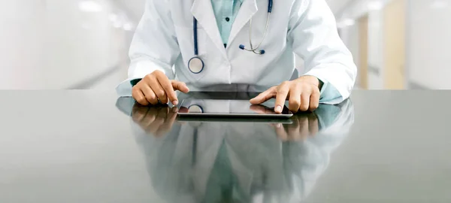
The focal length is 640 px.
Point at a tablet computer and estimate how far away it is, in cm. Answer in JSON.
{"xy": [228, 108], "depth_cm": 134.8}
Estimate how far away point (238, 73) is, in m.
1.998
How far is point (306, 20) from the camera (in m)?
1.928
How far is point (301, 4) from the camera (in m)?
1.929
